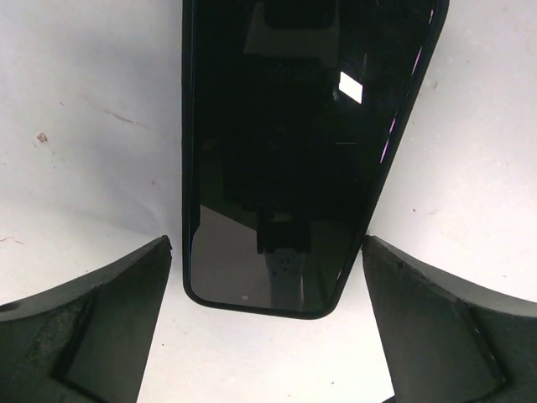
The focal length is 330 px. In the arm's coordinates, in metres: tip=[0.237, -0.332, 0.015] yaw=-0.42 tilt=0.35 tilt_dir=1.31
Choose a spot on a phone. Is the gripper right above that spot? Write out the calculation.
Phone: at (300, 88)
Spot straight below the gripper: (267, 242)
Gap right in the image ≈ 0.012 m
Gap up in the image ≈ 0.069 m
Image right, in the arm's axes = (cos(yaw), sin(yaw)) = (cos(-0.42), sin(-0.42)) = (0.913, -0.408)
Image up, in the arm's axes = (-sin(yaw), cos(yaw)) = (0.408, 0.913)
Move = gap right * image right + gap up * image up = 0.012 * (0.913, -0.408) + 0.069 * (0.408, 0.913) = (0.039, 0.058) m
Goal = tip + move = (0.237, -0.332) + (0.039, 0.058) = (0.276, -0.274) m
Distance to move = sqrt(0.039^2 + 0.058^2) = 0.070 m
Lined up (within 0.02 m)? 0.070 >= 0.02, so no
